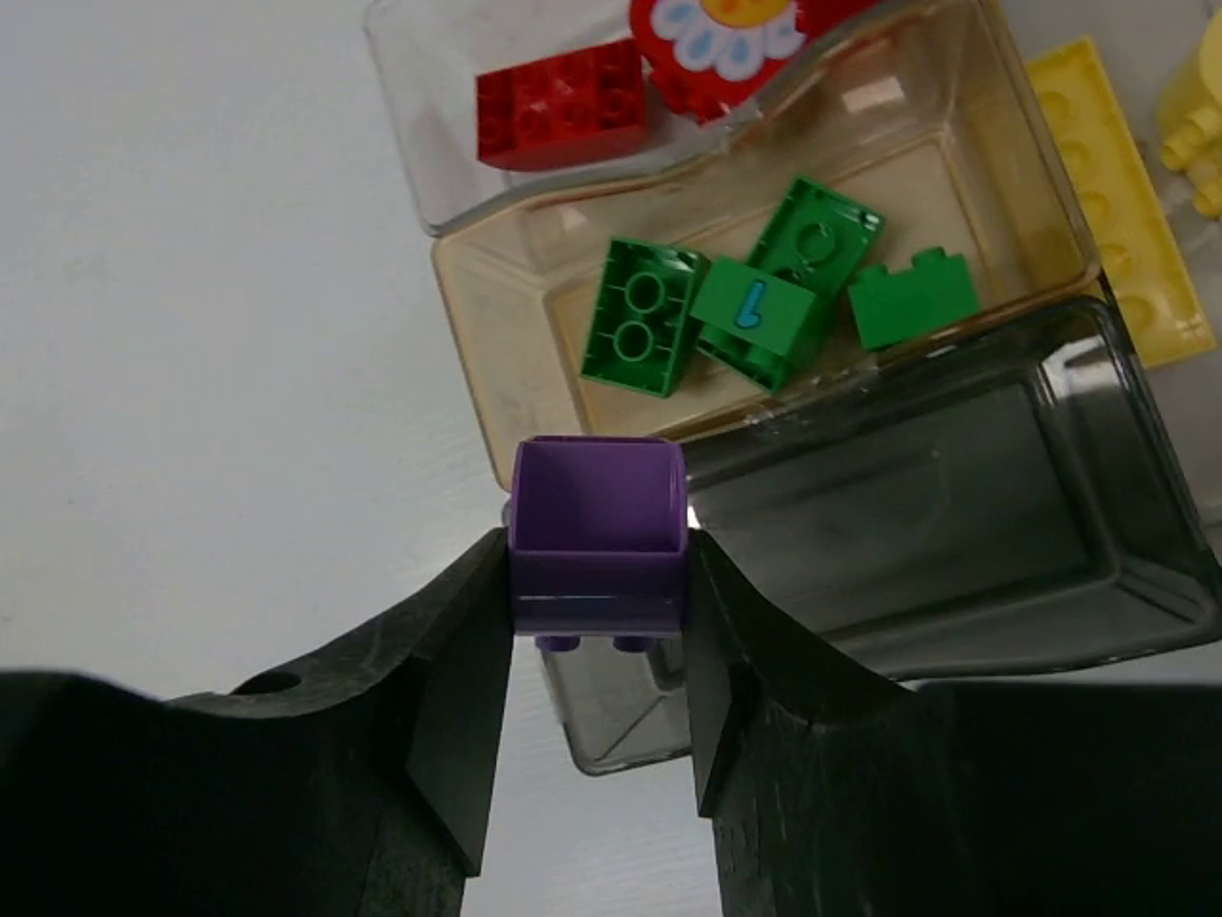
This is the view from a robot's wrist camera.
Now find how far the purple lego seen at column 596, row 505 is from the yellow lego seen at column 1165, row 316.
I'd say 17.2 cm.

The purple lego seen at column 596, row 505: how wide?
roughly 3.2 cm

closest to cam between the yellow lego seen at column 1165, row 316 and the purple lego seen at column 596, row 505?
The purple lego is closer to the camera.

